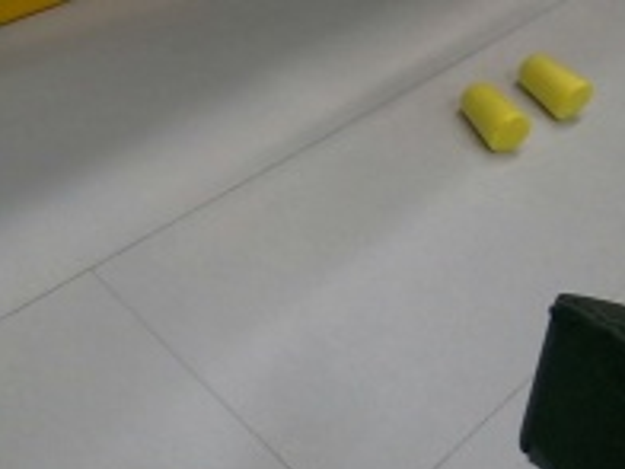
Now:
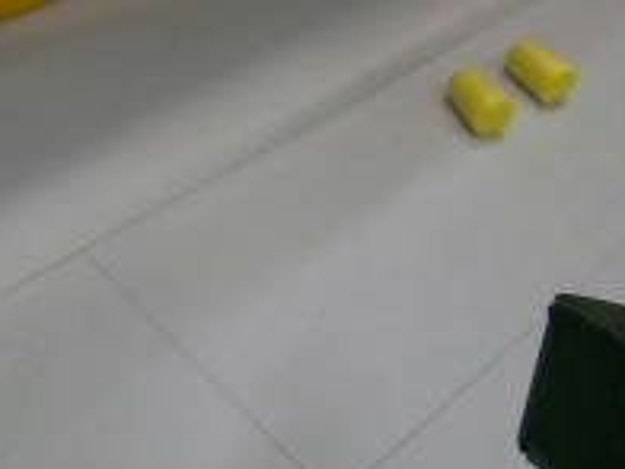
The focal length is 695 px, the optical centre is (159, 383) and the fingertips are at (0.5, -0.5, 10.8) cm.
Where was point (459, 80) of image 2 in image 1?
[473, 94]
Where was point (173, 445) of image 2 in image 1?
out of view
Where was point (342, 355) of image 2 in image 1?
[360, 381]
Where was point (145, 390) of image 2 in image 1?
[156, 417]
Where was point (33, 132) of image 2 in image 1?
[36, 143]
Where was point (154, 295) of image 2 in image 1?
[166, 317]
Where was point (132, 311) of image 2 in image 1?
[143, 333]
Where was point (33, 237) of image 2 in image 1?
[38, 254]
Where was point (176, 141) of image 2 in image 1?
[186, 155]
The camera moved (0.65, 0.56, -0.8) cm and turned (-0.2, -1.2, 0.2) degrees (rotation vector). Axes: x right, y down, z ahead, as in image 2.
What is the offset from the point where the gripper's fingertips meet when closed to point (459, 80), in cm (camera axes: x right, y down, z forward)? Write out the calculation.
Match in image 1: (473, 94)
Lens distortion: small
Without the rotation = (473, 94) rotated by (0.2, 1.2, -0.2) degrees = (490, 87)
Disparity in x = 490 - 459 = 31 px
Pixels from centre = 490 - 159 = 331 px
Depth = (focal length * move right - pixels from centre * move ahead) / disparity = (695 * 0.65 - 331 * (-0.8)) / 31 = (451.75 - (-264.8)) / 31 = 716.55 / 31 = 23.1 cm
Right of the camera ≈ 10.1 cm
Down from the camera ≈ -10.2 cm
From the fingertips = (right, down, depth) - fingertips = (10.1, -10.2, 23.1) - (0.5, -0.5, 10.8) = (9.6, -9.7, 12.3) cm
Between the fingers? no
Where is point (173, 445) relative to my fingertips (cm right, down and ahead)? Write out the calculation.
Match in image 1: out of view, so can't triangulate
Estimated depth ≈ 15.5 cm
Right of the camera = (x - centre x) * depth / focal length = (173 - 159) * 15.5 / 695 = 0.3 cm
Down from the camera = (y - centre y) * depth / focal length = (445 - 383) * 15.5 / 695 = 1.4 cm
From the fingertips = (right, down, depth) - fingertips = (0.3, 1.4, 15.5) - (0.5, -0.5, 10.8) = (-0.2, 1.9, 4.7) cm
Between the fingers? no
